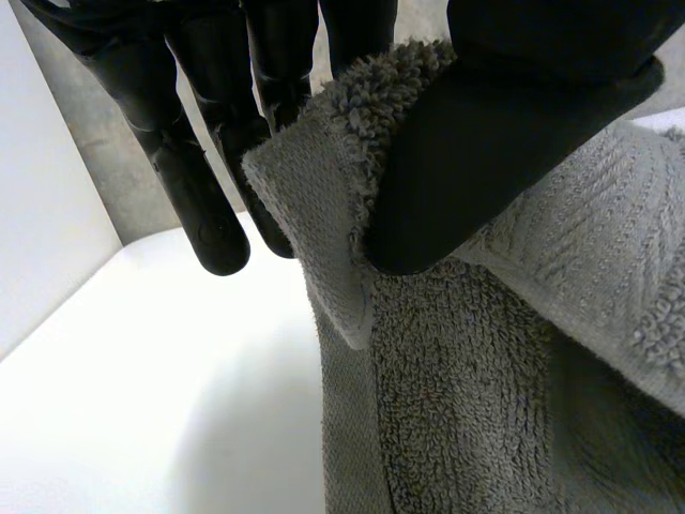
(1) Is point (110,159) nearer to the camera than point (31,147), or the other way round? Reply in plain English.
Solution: Going with point (31,147).
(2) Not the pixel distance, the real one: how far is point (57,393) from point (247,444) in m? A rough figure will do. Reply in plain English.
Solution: Just about 0.17 metres.
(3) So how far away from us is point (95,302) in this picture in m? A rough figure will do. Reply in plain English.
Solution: 0.41 metres from the camera.
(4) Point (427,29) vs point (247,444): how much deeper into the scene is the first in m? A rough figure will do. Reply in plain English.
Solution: By about 0.35 metres.
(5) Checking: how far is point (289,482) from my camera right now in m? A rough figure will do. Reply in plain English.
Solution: Maybe 0.17 metres.
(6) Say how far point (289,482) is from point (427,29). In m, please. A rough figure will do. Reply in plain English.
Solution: Around 0.55 metres, point to point.
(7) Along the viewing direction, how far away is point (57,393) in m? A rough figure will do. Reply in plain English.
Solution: The depth is 0.27 metres.
